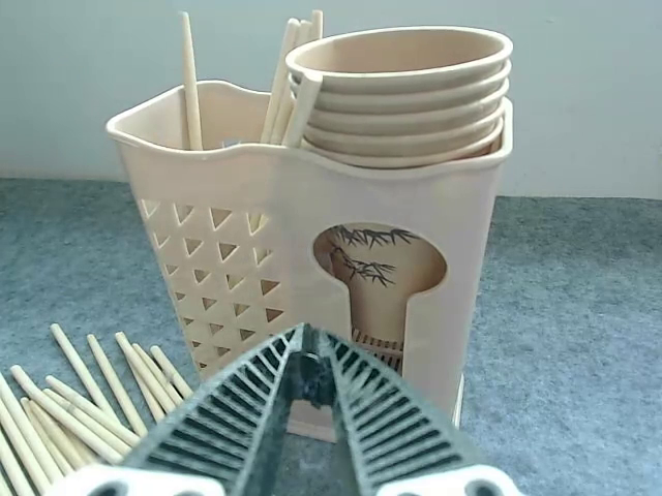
<question>Can you tell how far the basket at pixel <197, 176> is from the camera?</question>
<answer>About 16.8 centimetres</answer>
<question>Which is closer: the spot at <593, 298>, the spot at <132, 255>?</question>
<answer>The spot at <593, 298></answer>
<question>What depth does the camera see the spot at <598, 19> at?</question>
<answer>About 36.6 centimetres</answer>
<question>which one is more distant the spot at <260, 189> or the spot at <597, 101></question>
<answer>The spot at <597, 101></answer>
<question>Tell me how far into the scene the spot at <404, 371> sits, measured from the camera.</question>
<answer>About 20.0 centimetres</answer>
<question>Camera distance of the spot at <344, 322>?</question>
<answer>About 19.2 centimetres</answer>
